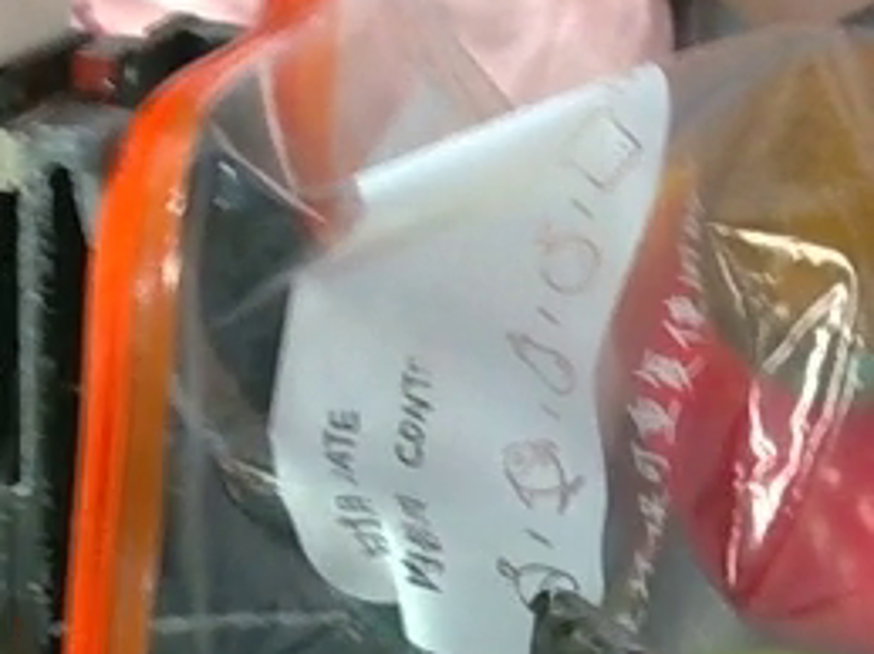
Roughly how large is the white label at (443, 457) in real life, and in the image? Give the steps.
Real size ≈ 7.6 cm
Edges: (417, 646), (489, 125)
Apparent size = √((489 - 417)² + (646 - 125)²) = 526 px
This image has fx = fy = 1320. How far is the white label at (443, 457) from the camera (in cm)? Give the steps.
Distance = focal length × real size / apparent size = 1320 × 7.6 / 526 = 19.1 cm
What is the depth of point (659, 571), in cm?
20.1
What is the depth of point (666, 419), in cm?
20.5
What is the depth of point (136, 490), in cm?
17.7
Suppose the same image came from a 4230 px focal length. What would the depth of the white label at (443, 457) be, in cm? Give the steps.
Distance = focal length × real size / apparent size = 4230 × 7.6 / 526 = 61.1 cm
